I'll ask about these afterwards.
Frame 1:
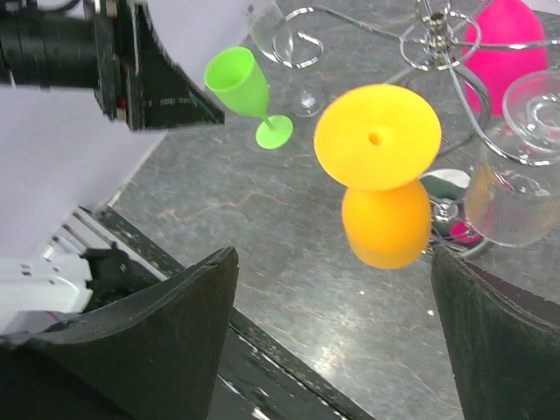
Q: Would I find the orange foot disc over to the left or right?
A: right
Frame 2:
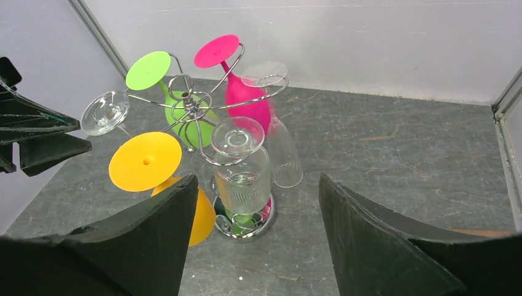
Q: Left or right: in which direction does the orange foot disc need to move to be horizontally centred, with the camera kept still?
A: right
